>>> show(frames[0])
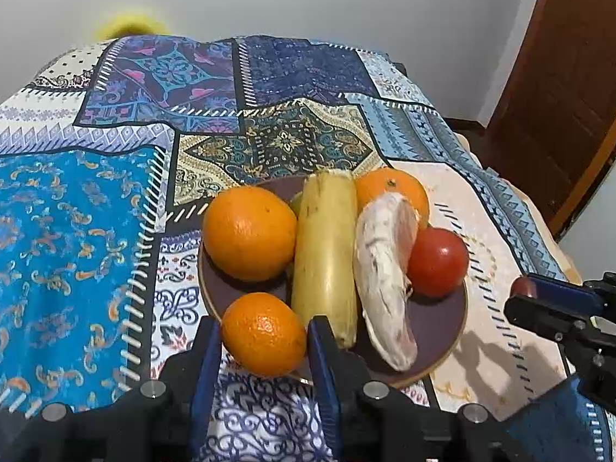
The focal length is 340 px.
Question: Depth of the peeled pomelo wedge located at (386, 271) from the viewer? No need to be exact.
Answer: Roughly 16 centimetres

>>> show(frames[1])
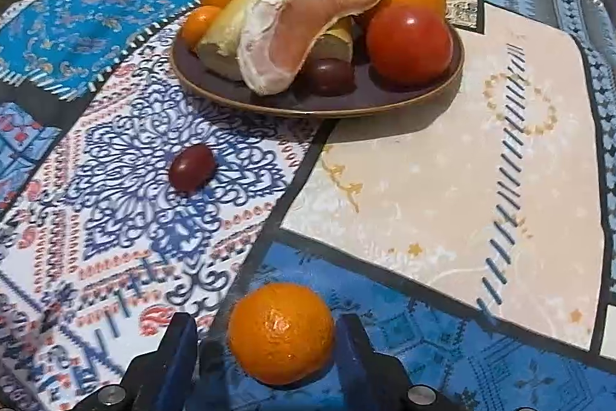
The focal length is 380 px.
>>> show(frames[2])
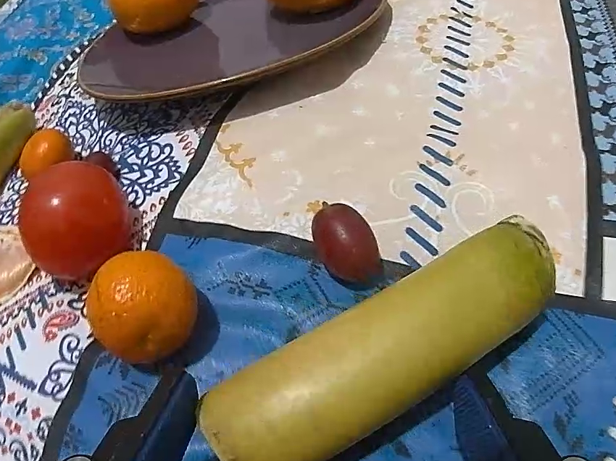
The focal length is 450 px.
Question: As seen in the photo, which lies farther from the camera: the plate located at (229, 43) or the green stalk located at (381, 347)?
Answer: The plate

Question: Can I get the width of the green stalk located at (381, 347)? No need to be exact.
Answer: Roughly 3 centimetres

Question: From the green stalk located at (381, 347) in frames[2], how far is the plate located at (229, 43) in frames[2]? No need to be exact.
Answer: Roughly 22 centimetres

